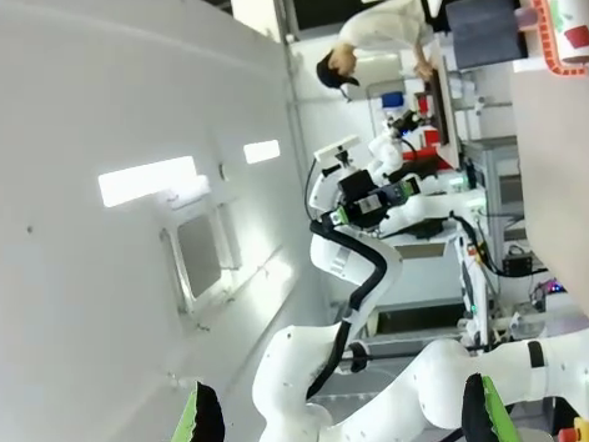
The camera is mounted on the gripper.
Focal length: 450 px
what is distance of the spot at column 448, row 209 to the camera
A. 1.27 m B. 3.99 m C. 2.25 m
C
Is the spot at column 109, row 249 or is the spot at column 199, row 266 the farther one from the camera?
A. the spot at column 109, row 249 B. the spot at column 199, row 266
B
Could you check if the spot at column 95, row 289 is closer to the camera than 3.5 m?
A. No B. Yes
B
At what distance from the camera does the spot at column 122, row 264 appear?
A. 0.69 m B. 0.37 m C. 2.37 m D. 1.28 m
C
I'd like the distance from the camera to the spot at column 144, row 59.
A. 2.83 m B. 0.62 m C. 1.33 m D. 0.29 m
A
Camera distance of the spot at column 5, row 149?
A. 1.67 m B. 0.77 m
A
